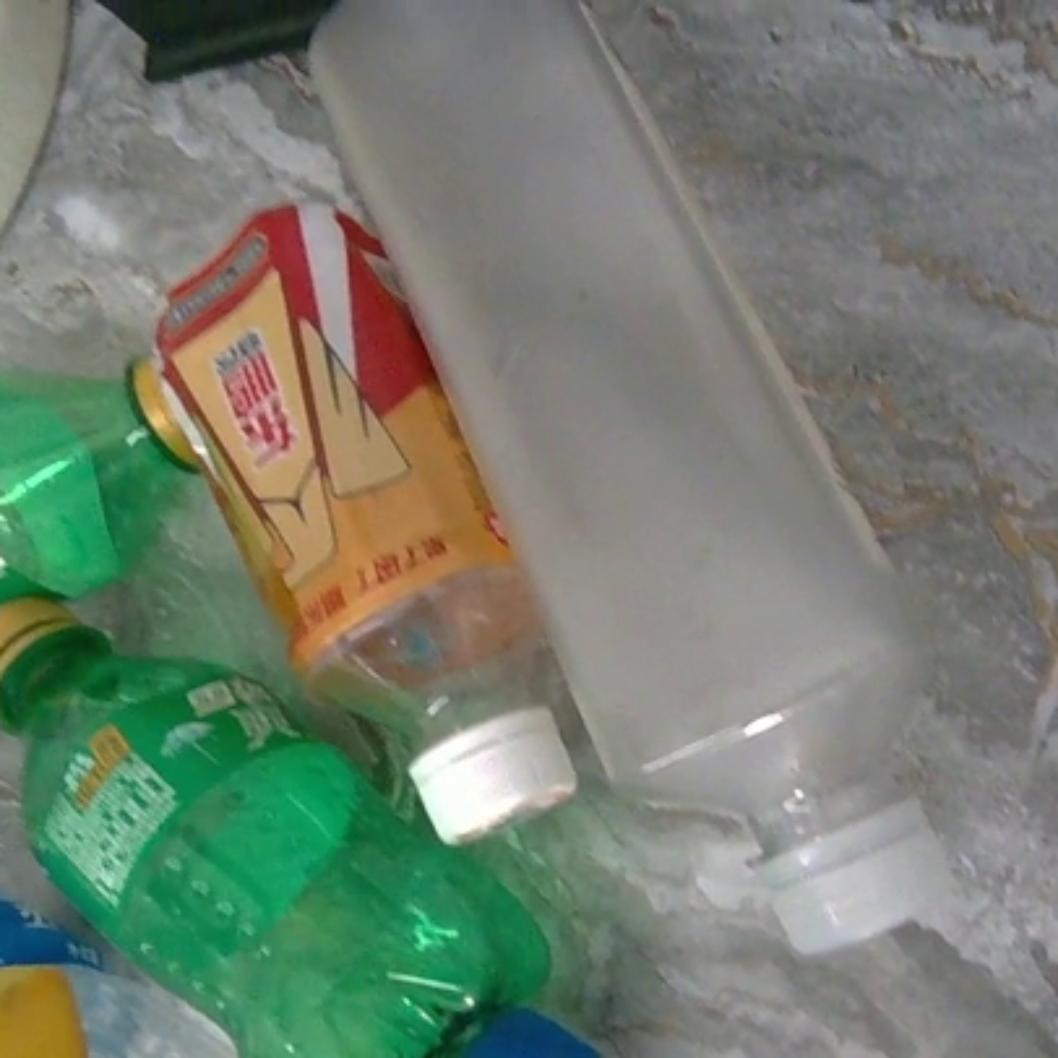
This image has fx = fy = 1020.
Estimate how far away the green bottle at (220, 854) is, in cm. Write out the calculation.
Physical size ≈ 5.6 cm
Endpoints: (132, 963), (313, 741)
Size in pixels = sqrt((313 - 132)^2 + (963 - 741)^2) = 286 px
Distance from the camera = focal length * physical size / size in pixels = 1020 * 5.6 / 286 = 20.0 cm
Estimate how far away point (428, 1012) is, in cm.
18.6
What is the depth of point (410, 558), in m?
0.187
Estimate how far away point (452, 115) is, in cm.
19.0
